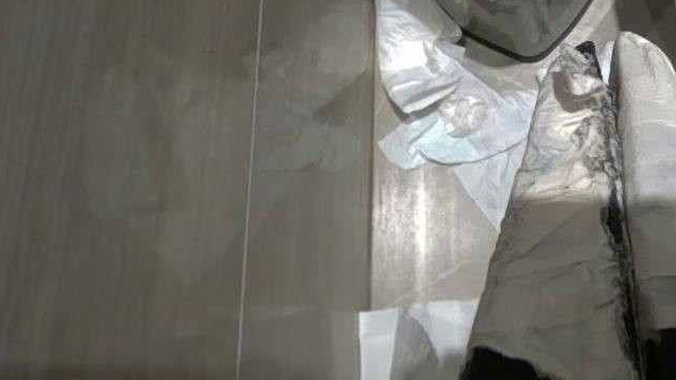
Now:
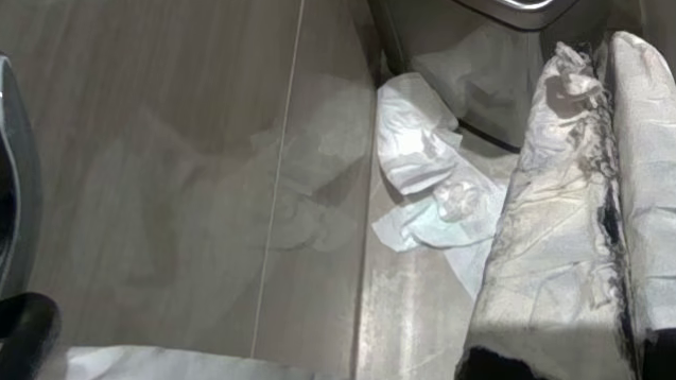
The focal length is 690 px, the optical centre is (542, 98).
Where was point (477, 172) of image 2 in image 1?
[482, 85]
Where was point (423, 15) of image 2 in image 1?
out of view
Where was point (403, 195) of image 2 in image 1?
[407, 113]
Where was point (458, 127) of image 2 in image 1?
[462, 38]
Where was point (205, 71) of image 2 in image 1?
[143, 19]
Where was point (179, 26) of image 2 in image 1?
out of view
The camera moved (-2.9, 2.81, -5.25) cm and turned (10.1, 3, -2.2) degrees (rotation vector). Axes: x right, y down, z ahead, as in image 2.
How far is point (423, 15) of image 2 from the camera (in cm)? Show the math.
Match in image 1: out of view, so can't triangulate
Estimated depth ≈ 64.3 cm
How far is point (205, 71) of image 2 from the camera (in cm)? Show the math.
Match in image 1: (143, 19)
Lens distortion: small
Corrected for the turn = (143, 19) rotated by (-10.1, -3, 2.2) degrees = (97, 124)
Disparity in x = 97 - 205 = -108 px
Pixels from centre = 97 - 542 = -445 px
Depth = (focal length · move right - pixels from centre · move ahead) / disparity = (690 · (-2.9) - (-445) · (-5.25)) / (-108) = (-2001 - 2336.25) / (-108) = -4337.25 / (-108) = 40.2 cm
